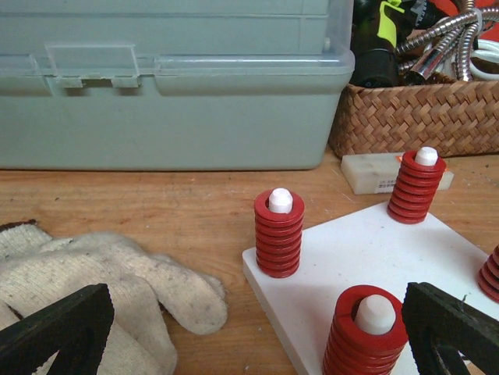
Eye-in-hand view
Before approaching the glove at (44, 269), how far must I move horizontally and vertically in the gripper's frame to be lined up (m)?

left 0.121, down 0.042

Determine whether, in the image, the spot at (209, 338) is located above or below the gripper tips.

below

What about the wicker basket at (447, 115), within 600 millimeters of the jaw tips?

yes

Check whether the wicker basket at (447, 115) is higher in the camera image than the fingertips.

yes

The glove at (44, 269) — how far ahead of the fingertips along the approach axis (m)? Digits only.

0.062

